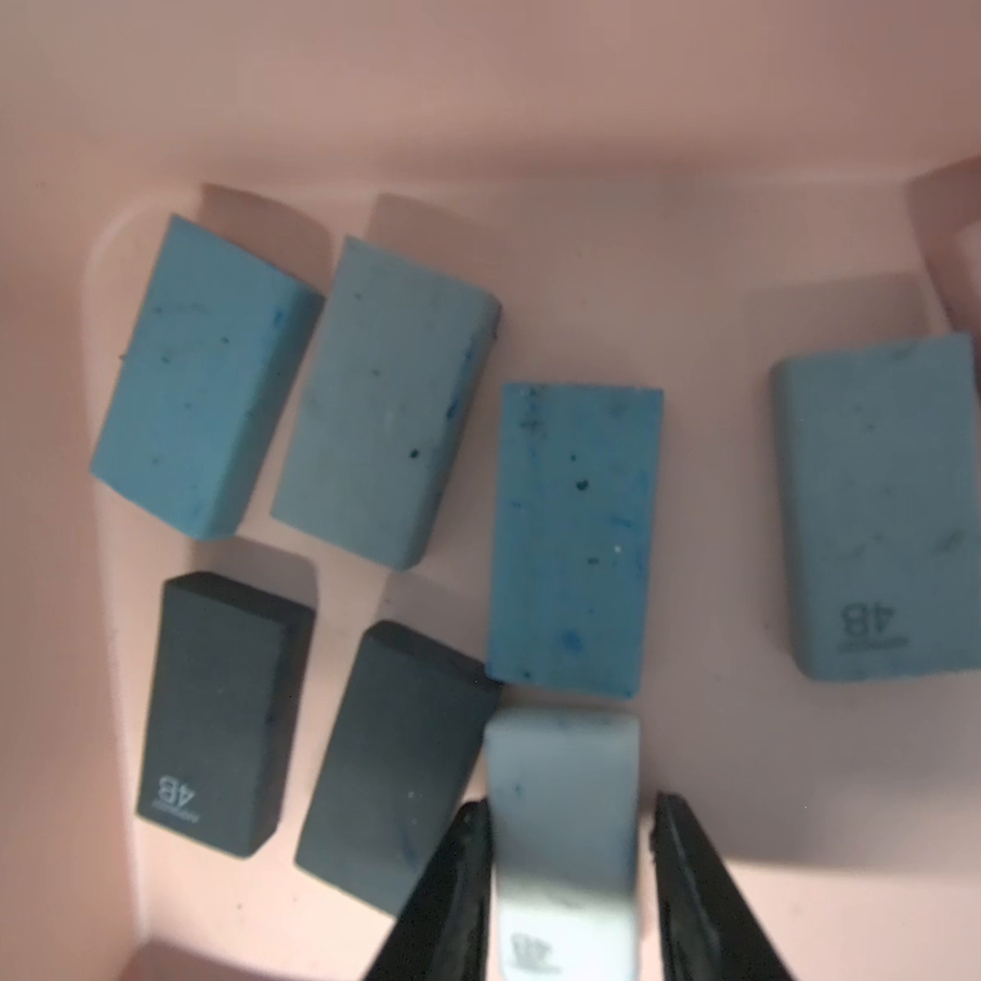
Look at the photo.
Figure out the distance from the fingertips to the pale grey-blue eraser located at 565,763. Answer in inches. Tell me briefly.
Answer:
Looks like 0.5 inches.
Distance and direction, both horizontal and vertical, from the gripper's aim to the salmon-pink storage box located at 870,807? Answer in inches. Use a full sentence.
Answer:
Move 2.1 inches to the right and 0.0 inches up to align with the salmon-pink storage box located at 870,807.
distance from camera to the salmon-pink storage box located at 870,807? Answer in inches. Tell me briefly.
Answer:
I'd say 3.8 inches.
